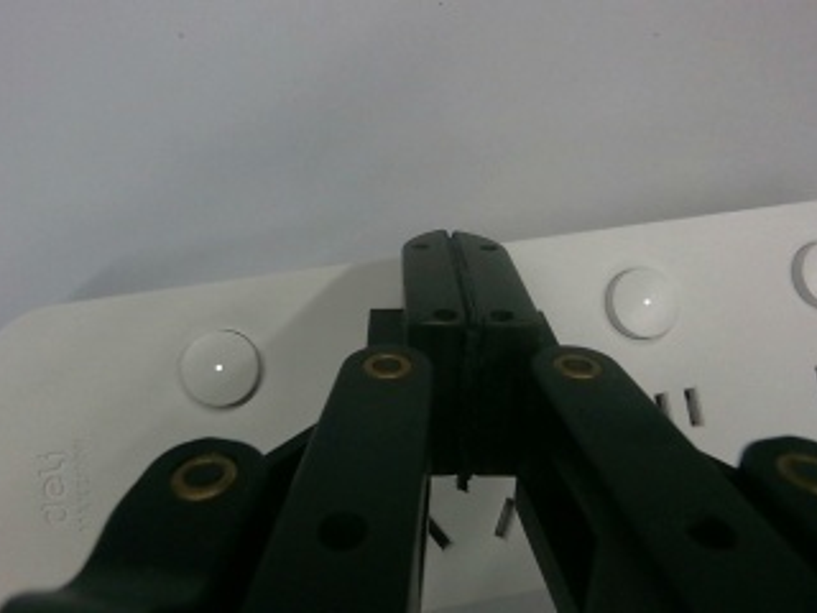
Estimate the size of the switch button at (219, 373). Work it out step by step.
Physical span ≈ 1.5 cm
Edge pixels: (219, 330), (219, 407)
Span in the image = 407 − 330 = 77 px
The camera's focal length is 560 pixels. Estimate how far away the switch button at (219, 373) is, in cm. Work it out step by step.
Distance = focal length × physical span / span in the image = 560 × 1.5 / 77 = 10.9 cm
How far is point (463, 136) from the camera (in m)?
0.150
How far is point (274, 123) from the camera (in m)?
0.147
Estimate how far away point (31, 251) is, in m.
0.138
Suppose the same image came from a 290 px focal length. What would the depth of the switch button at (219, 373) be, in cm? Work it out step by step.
Distance = focal length × physical span / span in the image = 290 × 1.5 / 77 = 5.6 cm
